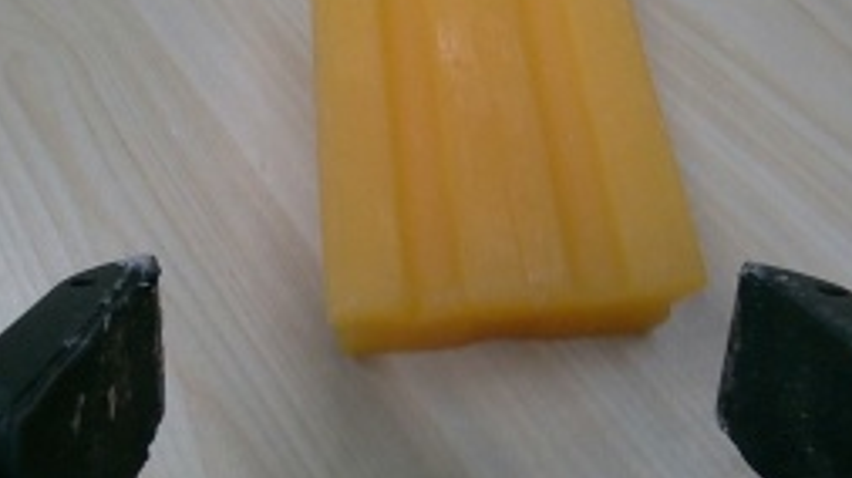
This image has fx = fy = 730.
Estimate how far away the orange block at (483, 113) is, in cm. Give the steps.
Actual size ≈ 7.0 cm
Endpoints: (319, 127), (654, 100)
Size in the image = √((654 - 319)² + (127 - 100)²) = 336 px
Depth = focal length × actual size / size in the image = 730 × 7.0 / 336 = 15.2 cm
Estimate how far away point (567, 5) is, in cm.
16.3
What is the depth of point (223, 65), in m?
0.195
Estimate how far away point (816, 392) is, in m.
0.078
